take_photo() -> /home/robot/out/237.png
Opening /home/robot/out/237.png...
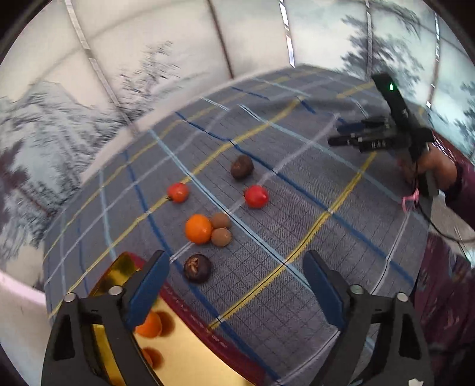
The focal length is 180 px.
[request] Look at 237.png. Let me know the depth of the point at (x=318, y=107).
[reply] It's about 357 millimeters away.
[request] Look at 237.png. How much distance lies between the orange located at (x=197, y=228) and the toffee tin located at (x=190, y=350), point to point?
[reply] My estimate is 161 millimeters.
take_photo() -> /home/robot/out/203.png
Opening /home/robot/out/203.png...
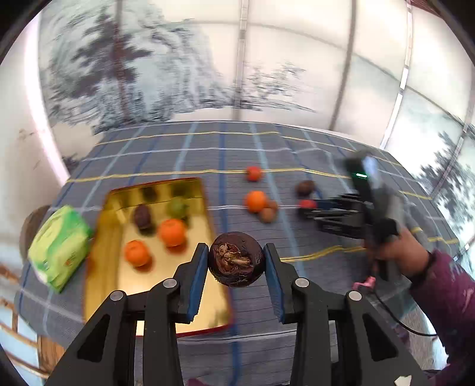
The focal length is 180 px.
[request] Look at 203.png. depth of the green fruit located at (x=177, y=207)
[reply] Maybe 281 millimeters.
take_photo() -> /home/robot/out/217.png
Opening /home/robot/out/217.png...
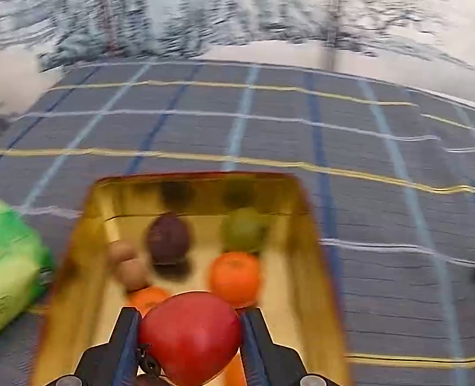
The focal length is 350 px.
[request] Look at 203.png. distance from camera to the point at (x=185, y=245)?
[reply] 268 millimeters or so.
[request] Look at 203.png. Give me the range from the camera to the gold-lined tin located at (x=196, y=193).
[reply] The depth is 325 millimeters.
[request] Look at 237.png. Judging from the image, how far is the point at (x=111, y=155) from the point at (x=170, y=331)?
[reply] My estimate is 651 millimeters.
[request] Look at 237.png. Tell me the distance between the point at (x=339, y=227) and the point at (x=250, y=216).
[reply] 124 millimeters or so.
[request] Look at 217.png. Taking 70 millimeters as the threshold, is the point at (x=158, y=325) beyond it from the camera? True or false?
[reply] true
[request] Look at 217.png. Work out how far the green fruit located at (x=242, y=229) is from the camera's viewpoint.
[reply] Roughly 270 millimeters from the viewpoint.
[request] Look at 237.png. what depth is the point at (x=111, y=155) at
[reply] It's 566 millimeters away.
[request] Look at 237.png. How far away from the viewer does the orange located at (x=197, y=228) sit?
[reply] I'd say 228 millimeters.
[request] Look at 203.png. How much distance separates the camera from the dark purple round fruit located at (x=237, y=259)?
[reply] It's roughly 104 millimeters from the lens.
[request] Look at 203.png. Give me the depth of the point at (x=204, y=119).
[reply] Its depth is about 742 millimeters.
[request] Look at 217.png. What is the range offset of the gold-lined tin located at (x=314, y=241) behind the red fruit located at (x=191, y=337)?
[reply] It's 152 millimeters farther away.
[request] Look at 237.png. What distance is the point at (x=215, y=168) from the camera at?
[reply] I'd estimate 323 millimeters.
